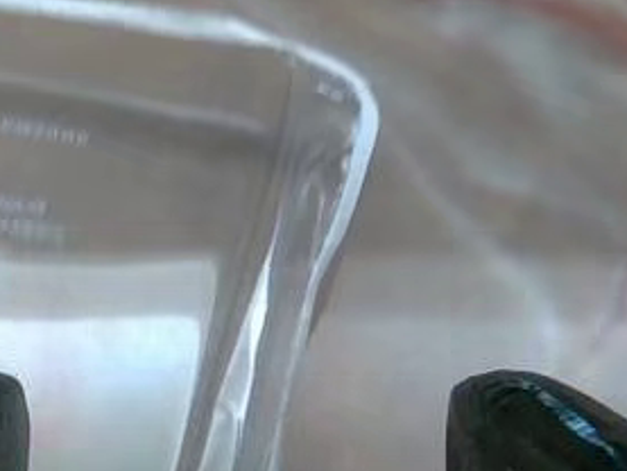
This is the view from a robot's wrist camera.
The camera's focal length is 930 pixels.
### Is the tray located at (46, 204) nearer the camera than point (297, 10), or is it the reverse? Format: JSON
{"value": "tray located at (46, 204)"}

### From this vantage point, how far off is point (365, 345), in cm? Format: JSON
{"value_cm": 13.3}

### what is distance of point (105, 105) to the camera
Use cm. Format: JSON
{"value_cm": 15.7}

